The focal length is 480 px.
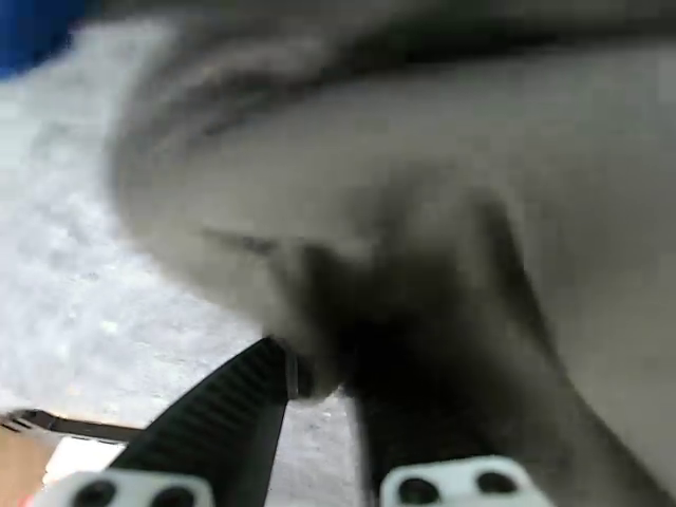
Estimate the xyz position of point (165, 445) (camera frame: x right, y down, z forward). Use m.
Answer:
(-0.028, 0.034, 0.084)

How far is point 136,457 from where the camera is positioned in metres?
0.080

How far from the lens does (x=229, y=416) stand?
0.092 meters

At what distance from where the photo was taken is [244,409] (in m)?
0.095

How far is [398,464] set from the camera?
7.9 centimetres

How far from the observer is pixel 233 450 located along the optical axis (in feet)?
0.277

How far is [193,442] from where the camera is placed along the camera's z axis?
0.085 m

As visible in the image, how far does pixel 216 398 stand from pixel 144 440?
0.016m

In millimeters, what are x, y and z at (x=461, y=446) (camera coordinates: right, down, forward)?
(23, 34, 83)

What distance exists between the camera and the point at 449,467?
0.246 ft

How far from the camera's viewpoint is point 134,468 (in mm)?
78

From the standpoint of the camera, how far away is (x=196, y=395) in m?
0.096

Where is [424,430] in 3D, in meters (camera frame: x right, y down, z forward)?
(0.018, 0.033, 0.087)
